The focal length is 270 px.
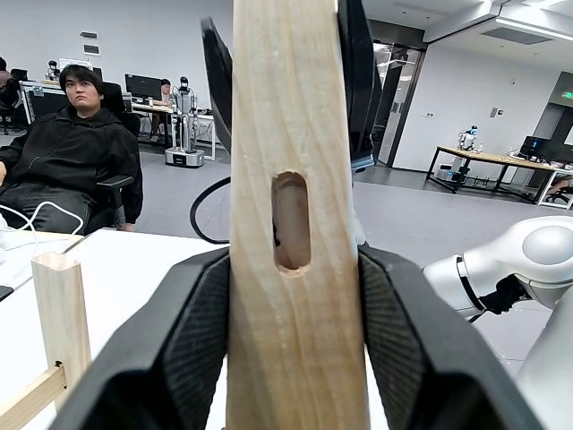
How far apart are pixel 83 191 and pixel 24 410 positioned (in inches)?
56.17

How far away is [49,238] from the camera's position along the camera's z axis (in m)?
0.665

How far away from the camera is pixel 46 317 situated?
0.750 ft

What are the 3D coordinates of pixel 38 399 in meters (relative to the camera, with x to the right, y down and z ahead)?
(-0.204, 0.131, 0.214)

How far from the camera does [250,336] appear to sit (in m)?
0.080

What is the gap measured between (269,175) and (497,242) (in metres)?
0.338

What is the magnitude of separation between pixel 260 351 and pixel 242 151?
0.204ft

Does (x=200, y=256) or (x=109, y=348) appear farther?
(x=200, y=256)

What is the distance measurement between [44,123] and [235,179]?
1.849m

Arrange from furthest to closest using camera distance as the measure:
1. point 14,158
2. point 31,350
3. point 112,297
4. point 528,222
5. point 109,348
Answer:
point 14,158, point 112,297, point 31,350, point 528,222, point 109,348

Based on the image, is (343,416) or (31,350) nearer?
(343,416)

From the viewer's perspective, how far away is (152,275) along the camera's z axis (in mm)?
593

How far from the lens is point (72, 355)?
0.231 metres

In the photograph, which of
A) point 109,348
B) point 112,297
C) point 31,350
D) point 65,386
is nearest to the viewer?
point 109,348

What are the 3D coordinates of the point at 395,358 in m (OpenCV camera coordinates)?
(0.023, 0.028, 0.062)

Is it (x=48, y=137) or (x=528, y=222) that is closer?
(x=528, y=222)

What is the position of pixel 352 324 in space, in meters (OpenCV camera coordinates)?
(0.018, 0.026, 0.080)

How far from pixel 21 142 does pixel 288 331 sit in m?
1.886

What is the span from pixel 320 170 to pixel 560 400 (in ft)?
1.240

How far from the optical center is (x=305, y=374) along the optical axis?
0.078 m

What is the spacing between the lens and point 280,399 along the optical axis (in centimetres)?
7.7

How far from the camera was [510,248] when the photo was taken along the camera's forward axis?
297mm

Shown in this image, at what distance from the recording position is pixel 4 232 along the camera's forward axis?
60.8 centimetres
